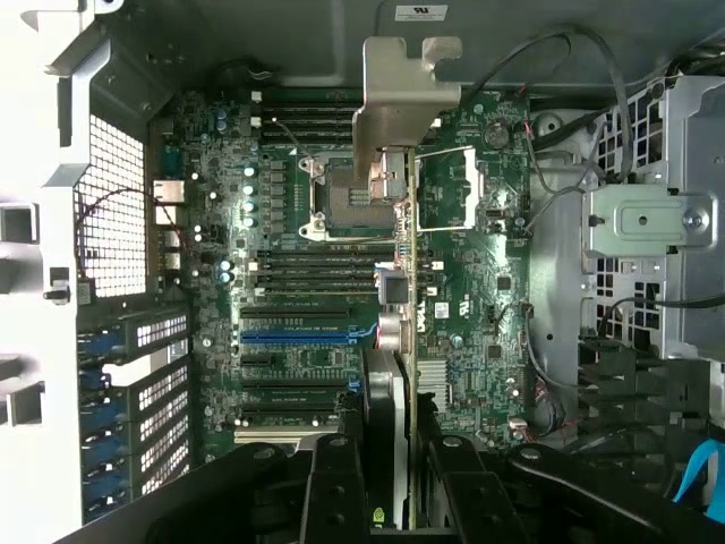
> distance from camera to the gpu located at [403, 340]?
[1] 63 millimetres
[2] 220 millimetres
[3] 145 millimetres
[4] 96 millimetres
3
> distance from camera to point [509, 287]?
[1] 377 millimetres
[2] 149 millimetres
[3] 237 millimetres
1
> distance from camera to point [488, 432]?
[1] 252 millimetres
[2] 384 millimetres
2
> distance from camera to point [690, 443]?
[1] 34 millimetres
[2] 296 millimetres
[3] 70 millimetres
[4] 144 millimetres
2
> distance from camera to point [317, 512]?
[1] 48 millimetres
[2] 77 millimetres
2
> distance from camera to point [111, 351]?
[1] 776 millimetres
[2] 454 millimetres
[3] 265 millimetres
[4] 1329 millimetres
3
